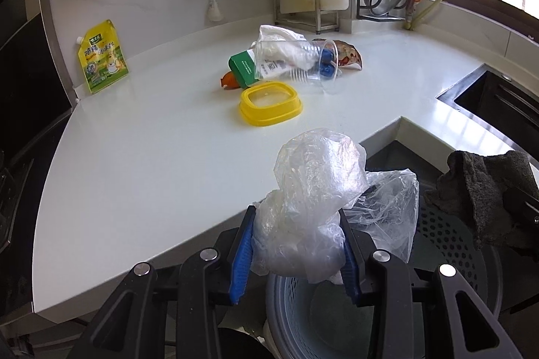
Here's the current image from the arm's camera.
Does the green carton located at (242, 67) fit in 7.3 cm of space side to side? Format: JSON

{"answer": true}

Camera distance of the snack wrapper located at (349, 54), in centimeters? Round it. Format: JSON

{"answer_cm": 34}

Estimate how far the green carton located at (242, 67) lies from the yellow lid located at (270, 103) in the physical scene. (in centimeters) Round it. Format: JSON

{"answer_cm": 7}

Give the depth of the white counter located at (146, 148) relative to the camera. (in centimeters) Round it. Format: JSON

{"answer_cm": 23}

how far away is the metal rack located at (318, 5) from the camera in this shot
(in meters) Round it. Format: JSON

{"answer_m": 0.49}

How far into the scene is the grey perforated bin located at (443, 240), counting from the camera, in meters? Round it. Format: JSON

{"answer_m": 0.26}

